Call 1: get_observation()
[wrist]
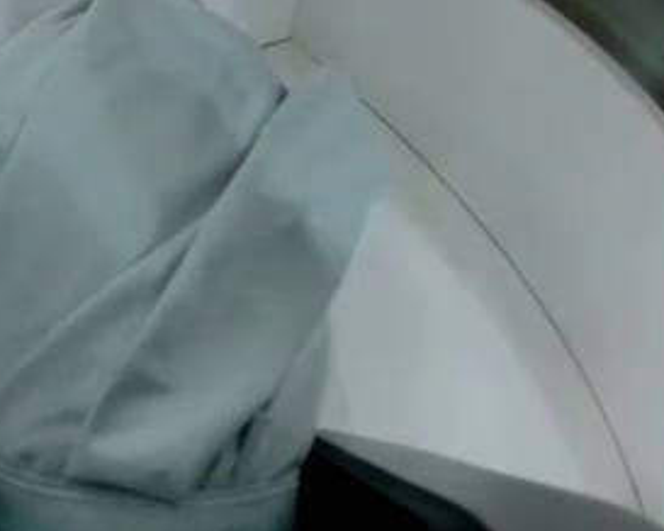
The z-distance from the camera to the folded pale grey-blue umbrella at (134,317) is 2.4 in.
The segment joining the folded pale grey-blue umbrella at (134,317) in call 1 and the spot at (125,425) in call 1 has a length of 0.8 in.
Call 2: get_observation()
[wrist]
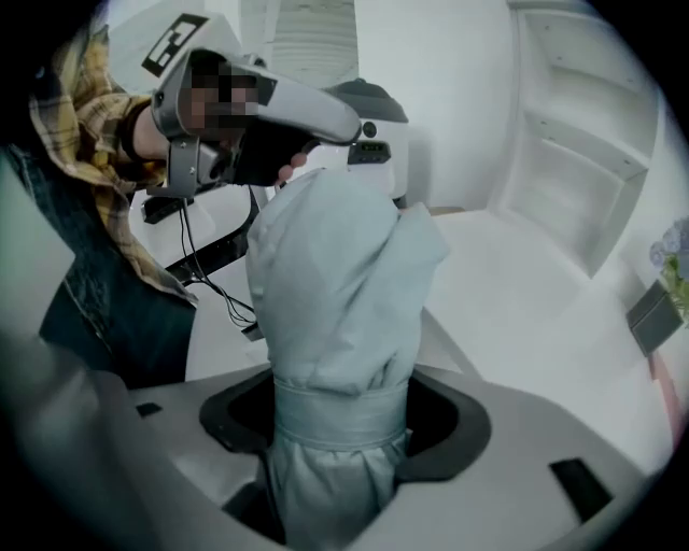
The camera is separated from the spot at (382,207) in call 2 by 2.6 in.
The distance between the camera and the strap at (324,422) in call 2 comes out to 2.1 in.
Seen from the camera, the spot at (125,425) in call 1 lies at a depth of 2.3 in.
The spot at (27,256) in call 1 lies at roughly 2.2 in from the camera.
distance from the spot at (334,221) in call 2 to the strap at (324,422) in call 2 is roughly 3.2 in
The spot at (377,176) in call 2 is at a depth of 20.4 in.
